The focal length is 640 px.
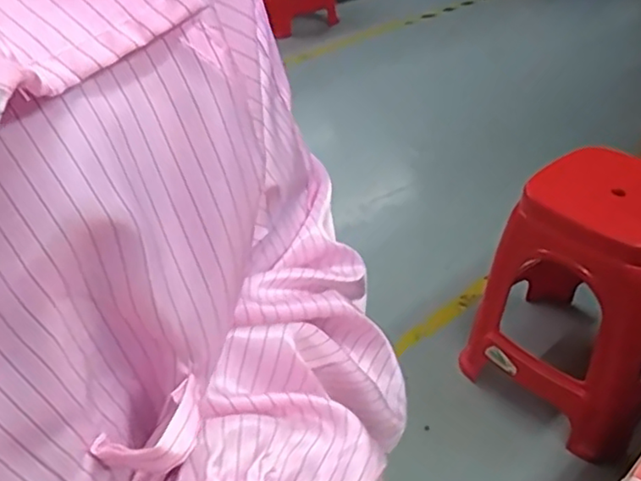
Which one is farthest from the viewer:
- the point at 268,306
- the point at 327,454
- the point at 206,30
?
the point at 268,306

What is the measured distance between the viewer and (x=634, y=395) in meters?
1.025

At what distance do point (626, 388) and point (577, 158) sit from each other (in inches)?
16.27

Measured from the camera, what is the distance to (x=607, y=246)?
0.987 meters

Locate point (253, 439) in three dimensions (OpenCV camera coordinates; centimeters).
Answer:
(-2.0, 5.9, 19.2)

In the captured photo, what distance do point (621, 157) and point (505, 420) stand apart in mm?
563

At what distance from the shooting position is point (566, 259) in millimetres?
1050

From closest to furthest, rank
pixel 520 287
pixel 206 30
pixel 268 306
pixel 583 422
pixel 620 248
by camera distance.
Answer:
pixel 206 30, pixel 268 306, pixel 620 248, pixel 583 422, pixel 520 287

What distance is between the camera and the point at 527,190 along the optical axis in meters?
1.075

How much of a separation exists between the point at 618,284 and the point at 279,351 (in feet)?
3.039

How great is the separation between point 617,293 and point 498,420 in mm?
407

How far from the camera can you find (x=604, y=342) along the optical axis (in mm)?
1046

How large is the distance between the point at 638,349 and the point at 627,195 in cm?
25.6

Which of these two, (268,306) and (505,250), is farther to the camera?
(505,250)

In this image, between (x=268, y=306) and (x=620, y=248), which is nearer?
(x=268, y=306)

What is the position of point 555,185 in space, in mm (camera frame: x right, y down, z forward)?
(403, -95, 1071)

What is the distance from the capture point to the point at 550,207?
103.3cm

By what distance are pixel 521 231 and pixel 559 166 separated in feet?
0.484

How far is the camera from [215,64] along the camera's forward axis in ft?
0.538

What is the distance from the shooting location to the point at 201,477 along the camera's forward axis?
184 mm

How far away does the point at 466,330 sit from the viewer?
1.349m

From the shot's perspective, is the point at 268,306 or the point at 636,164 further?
the point at 636,164

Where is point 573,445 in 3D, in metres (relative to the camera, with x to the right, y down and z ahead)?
(0.465, 0.377, 1.156)
